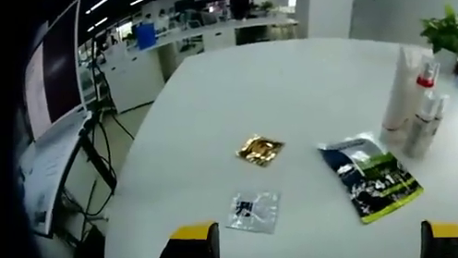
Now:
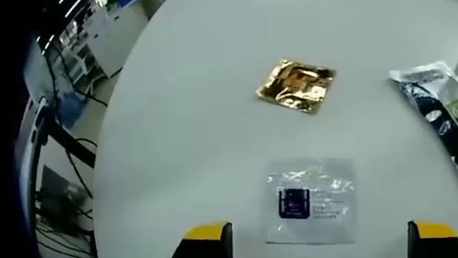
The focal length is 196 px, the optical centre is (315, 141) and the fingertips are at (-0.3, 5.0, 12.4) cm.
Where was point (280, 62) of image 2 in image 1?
[253, 136]
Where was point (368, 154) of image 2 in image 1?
[292, 192]
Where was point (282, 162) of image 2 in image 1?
[242, 189]
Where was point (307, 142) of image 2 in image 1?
[257, 181]
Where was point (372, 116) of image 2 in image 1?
[300, 170]
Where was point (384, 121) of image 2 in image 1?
[306, 173]
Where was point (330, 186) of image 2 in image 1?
[270, 198]
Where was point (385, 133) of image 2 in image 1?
[305, 179]
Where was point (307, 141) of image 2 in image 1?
[258, 181]
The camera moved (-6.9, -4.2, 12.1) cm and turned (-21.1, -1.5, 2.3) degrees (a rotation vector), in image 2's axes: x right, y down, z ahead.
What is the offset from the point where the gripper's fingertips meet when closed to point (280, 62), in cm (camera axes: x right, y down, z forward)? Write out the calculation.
Same point in image 1: (253, 136)
Lens distortion: small
With the camera's turn undone = (253, 136) rotated by (21.1, 1.5, -2.3) degrees = (252, 63)
Shift in x = 252 - 280 = -28 px
Pixels from centre = 252 - 315 = -63 px
Depth = (focal length * move right - pixels from centre * move ahead) / shift = (196 * (-6.9) - (-63) * 12.1) / (-28) = (-1352.4 - (-762.3)) / (-28) = -590.1 / (-28) = 21.1 cm
Right of the camera: about -4.0 cm
Down from the camera: about -9.0 cm
Offset = (right, down, depth) - fingertips = (-4.0, -9.0, 21.1) - (-0.3, 5.0, 12.4) = (-3.7, -14.0, 8.7) cm
Between the fingers? no
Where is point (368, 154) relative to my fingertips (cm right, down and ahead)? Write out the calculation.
Same point in image 1: (292, 192)
Lens distortion: small
With the camera's turn undone = (292, 192) rotated by (21.1, 1.5, -2.3) degrees = (298, 119)
Shift in x = 298 - 368 = -70 px
Pixels from centre = 298 - 315 = -17 px
Depth = (focal length * move right - pixels from centre * move ahead) / shift = (196 * (-6.9) - (-17) * 12.1) / (-70) = (-1352.4 - (-205.7)) / (-70) = -1146.7 / (-70) = 16.4 cm
Right of the camera: about 4.6 cm
Down from the camera: about 1.2 cm
Offset = (right, down, depth) - fingertips = (4.6, 1.2, 16.4) - (-0.3, 5.0, 12.4) = (4.9, -3.8, 4.0) cm
Between the fingers? no
